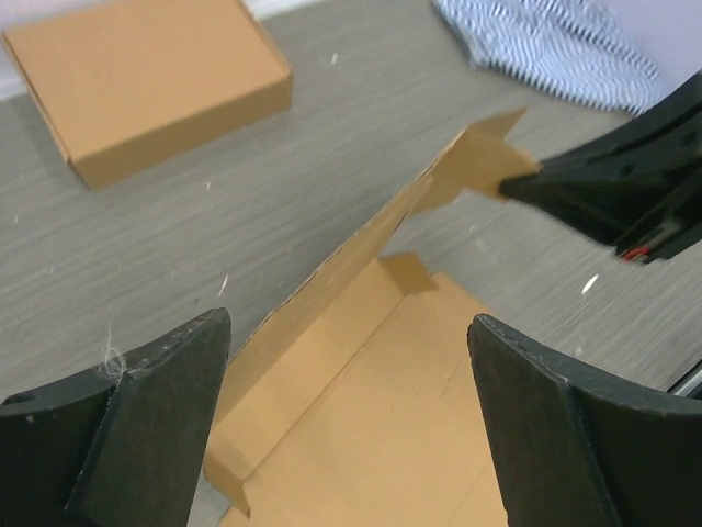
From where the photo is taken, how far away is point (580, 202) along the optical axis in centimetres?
26.3

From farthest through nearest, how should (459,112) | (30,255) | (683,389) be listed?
(459,112) → (683,389) → (30,255)

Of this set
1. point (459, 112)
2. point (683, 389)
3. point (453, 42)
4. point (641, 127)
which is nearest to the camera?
point (641, 127)

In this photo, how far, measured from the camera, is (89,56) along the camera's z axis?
465 mm

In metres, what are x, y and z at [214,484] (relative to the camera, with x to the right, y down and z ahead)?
(-0.130, 0.207, 0.403)

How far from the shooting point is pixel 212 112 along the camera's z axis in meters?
0.480

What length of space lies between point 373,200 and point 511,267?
0.629 feet

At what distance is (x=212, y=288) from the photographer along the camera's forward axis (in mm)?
466

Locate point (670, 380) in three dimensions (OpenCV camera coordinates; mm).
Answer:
(388, 140, 517)

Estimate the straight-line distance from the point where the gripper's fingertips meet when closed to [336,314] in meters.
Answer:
0.329

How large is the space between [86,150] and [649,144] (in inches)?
18.69

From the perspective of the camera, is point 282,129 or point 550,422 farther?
point 282,129

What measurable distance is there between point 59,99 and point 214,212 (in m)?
0.191

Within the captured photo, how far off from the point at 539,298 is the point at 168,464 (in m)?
0.507

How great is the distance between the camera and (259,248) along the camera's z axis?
490 millimetres

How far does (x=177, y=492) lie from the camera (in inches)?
4.16

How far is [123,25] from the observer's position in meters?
0.486

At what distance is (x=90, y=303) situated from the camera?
43.9 cm

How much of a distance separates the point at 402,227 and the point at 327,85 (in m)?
0.227

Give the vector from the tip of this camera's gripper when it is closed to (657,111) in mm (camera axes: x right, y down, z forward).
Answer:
(163, -98, 73)

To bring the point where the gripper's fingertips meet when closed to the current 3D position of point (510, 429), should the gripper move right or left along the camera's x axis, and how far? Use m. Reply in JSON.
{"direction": "right", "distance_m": 0.043}

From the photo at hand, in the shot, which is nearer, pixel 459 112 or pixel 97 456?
pixel 97 456

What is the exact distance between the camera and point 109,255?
459 mm

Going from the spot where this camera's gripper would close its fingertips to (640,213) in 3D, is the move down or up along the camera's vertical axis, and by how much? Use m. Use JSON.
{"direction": "up", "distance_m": 0.047}

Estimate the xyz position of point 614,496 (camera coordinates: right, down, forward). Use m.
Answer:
(0.042, 0.037, 0.068)

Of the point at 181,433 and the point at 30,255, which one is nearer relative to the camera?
the point at 181,433

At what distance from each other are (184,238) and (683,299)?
0.635 m
